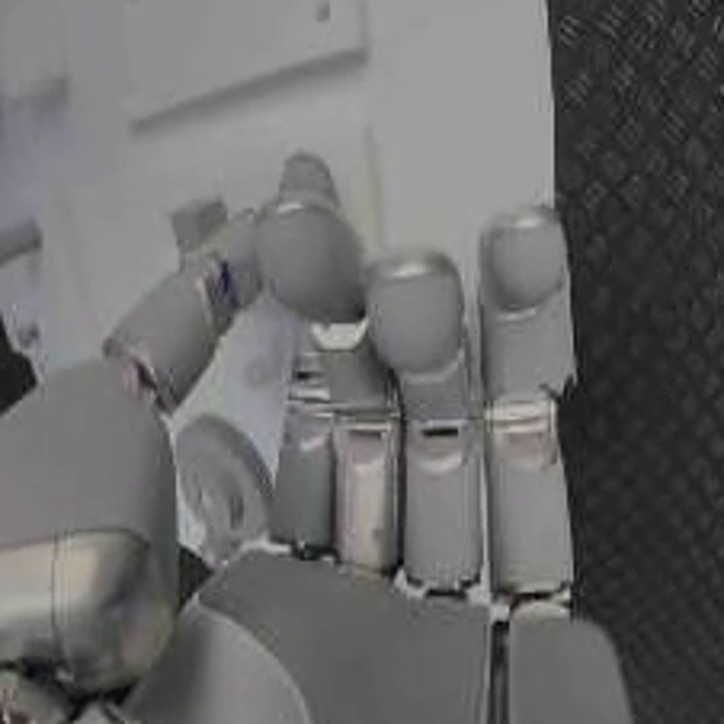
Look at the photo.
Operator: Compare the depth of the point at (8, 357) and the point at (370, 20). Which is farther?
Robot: Looks like the point at (8, 357).
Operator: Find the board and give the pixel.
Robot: (446, 148)
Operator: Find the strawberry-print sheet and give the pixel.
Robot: I can't spot any strawberry-print sheet.
